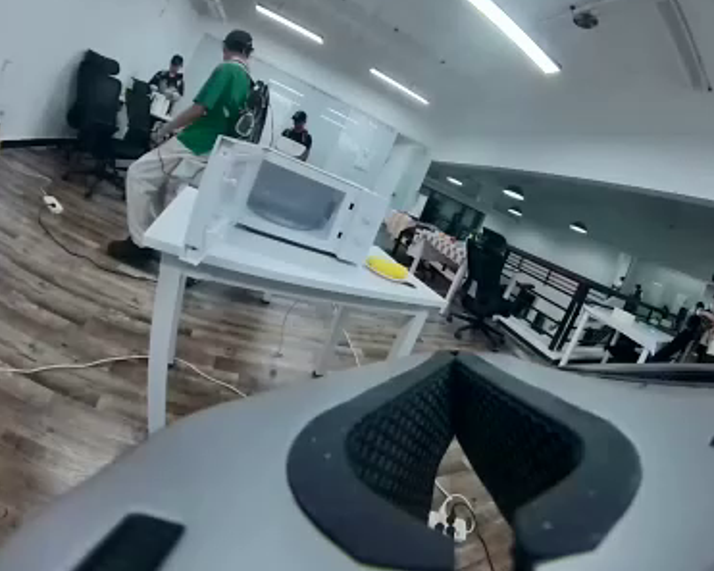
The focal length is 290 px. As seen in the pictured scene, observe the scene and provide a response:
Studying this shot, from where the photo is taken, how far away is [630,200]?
3.838m

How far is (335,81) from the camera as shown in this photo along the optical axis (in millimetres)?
5028

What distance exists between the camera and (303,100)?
5.171m

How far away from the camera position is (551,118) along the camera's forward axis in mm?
3047

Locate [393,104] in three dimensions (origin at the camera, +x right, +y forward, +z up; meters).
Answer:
(0.574, 5.228, 3.667)

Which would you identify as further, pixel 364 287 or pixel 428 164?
pixel 428 164

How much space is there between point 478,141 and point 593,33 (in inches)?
110.49

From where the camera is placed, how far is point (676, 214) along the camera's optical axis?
3.394m

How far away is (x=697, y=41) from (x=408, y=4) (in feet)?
12.687

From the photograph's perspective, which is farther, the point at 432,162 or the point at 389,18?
the point at 432,162

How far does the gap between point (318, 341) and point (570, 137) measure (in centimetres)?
383.6

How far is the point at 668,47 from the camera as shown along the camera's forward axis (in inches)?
43.66

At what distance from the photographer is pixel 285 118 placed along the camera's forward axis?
5.283 metres

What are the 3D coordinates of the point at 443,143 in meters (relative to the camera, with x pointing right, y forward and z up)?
(1.677, 5.318, 2.917)

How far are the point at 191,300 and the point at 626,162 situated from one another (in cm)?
420.1

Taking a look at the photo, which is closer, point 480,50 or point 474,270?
point 474,270

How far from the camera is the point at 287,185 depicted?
1.092 meters

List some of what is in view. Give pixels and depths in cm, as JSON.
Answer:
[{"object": "microwave", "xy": [297, 206], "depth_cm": 111.0}]
